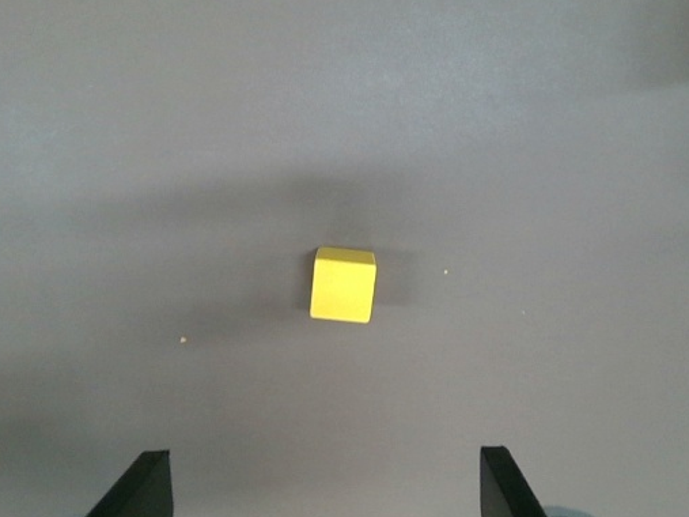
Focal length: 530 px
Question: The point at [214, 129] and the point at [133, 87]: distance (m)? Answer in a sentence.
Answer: Taking depth into account, the point at [214, 129] and the point at [133, 87] are 0.071m apart.

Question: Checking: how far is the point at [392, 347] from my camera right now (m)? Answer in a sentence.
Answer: Relative to the camera, the point at [392, 347] sits at a depth of 0.486m.

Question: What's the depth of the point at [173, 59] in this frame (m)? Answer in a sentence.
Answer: From the look of it, the point at [173, 59] is 0.427m from the camera.

